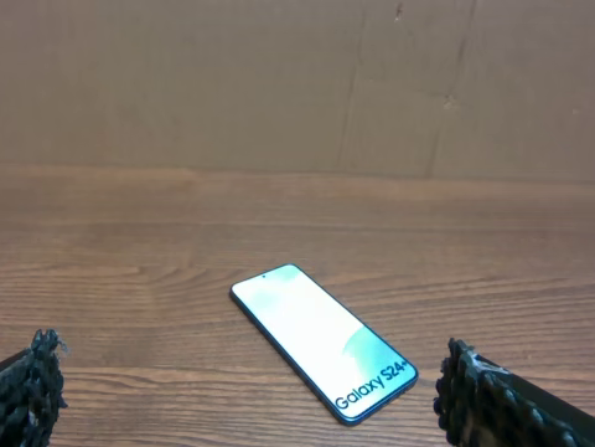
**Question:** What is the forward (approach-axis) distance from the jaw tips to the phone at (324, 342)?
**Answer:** 0.171 m.

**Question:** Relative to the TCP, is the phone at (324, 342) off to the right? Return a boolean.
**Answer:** True

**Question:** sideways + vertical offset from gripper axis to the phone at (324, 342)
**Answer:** Right by 0.053 m, down by 0.149 m.

